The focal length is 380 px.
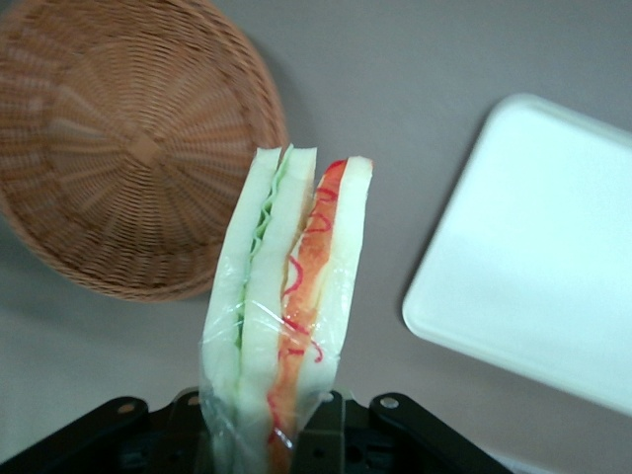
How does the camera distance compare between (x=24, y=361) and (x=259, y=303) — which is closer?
(x=259, y=303)

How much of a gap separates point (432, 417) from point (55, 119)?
0.44 metres

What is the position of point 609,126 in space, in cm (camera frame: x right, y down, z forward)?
(28.4, -11.3, 37.1)

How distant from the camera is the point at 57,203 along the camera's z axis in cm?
40.2

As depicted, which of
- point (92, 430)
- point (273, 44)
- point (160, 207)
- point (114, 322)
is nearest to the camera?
point (92, 430)

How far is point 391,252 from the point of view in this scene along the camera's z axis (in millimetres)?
417

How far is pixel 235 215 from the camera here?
4.80 inches

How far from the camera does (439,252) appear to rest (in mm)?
411

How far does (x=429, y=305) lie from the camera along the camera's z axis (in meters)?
0.43

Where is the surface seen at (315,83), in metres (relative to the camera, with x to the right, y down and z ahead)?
(-0.003, -0.157, 0.377)

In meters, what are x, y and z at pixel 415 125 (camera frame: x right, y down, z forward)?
(0.096, -0.116, 0.382)

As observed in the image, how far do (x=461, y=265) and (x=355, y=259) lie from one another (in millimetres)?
331

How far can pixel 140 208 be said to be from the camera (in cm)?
40.5

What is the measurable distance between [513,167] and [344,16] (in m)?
0.22

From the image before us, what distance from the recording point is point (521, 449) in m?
0.47

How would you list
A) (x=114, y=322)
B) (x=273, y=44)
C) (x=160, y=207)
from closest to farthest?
(x=273, y=44) < (x=160, y=207) < (x=114, y=322)

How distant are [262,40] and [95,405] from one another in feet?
1.59

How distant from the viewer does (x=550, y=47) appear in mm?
357

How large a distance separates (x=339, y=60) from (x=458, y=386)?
38.8 cm

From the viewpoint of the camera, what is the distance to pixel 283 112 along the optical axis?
1.262 feet

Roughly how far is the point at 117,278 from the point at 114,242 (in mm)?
48

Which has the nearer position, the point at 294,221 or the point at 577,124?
the point at 294,221

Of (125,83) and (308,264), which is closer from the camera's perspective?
(308,264)
